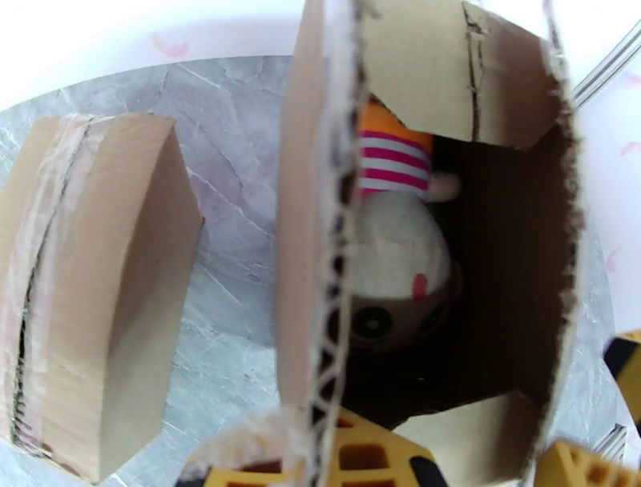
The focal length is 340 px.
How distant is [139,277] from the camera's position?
0.189 m

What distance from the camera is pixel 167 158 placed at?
0.199m

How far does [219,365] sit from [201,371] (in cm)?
2.0

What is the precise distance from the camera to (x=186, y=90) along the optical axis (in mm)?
386

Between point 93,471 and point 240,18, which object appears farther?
point 240,18

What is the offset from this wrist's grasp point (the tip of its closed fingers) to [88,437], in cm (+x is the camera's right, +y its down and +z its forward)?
(-12.6, 5.5, 3.9)

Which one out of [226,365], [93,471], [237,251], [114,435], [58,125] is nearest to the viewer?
[93,471]

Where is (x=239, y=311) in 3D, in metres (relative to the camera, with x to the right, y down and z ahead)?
(-0.071, 0.060, 0.323)

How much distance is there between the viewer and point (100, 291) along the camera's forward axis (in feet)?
0.513

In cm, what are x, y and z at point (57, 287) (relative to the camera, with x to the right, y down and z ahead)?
(-14.8, 2.1, 15.0)

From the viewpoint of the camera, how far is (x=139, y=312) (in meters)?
0.195

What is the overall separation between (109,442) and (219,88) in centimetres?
41.2

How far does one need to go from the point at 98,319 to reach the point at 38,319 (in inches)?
1.83

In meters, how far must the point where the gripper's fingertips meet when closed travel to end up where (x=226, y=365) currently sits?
0.240

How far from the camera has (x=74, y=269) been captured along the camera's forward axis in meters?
0.155

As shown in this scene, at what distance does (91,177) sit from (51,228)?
0.137 feet

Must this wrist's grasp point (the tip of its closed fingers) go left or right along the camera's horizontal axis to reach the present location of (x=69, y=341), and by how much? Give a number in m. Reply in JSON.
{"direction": "left", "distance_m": 0.138}

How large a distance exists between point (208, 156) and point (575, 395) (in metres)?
0.635

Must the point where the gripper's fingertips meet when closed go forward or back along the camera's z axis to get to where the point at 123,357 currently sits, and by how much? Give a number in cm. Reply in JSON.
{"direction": "forward", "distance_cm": 8.2}

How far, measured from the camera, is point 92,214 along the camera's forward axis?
0.166 m

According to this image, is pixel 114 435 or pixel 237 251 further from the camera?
pixel 237 251

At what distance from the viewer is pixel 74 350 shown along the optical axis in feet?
0.471

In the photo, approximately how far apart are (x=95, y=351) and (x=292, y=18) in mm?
430

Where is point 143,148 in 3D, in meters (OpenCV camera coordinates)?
(-0.105, -0.063, 0.182)

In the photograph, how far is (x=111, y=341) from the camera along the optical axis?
15.4cm

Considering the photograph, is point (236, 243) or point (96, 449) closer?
point (96, 449)

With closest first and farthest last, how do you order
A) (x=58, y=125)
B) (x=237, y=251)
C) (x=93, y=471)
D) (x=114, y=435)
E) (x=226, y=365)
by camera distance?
(x=93, y=471) → (x=114, y=435) → (x=58, y=125) → (x=226, y=365) → (x=237, y=251)
